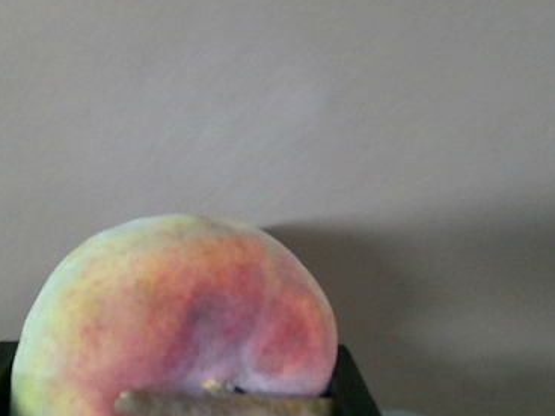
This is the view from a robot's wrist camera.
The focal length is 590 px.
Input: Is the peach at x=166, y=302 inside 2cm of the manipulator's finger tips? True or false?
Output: False.
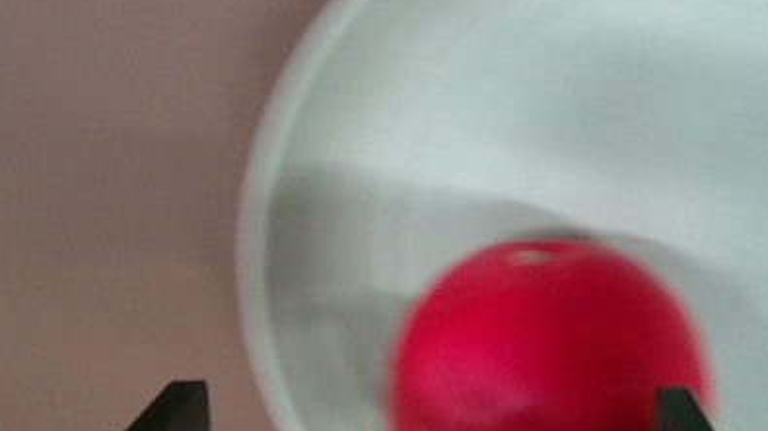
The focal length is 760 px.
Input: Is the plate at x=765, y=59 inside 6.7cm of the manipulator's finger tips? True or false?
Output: False.
